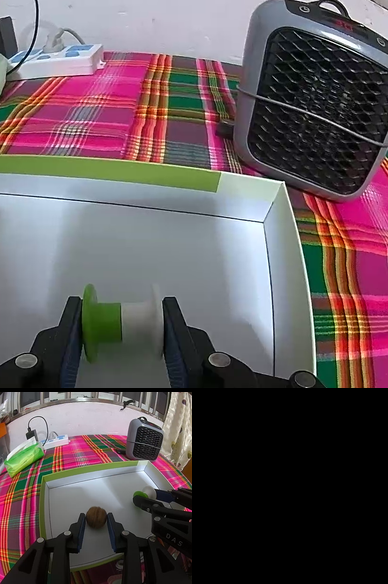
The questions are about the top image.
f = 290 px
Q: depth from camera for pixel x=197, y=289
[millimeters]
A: around 142 millimeters
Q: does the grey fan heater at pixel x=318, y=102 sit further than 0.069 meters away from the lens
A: yes
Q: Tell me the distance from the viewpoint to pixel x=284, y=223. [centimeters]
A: around 14.8 centimeters
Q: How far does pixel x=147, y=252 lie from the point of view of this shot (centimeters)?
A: around 15.2 centimeters
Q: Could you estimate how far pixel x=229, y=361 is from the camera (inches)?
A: around 3.0 inches
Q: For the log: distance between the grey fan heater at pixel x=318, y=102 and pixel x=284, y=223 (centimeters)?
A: around 8.3 centimeters
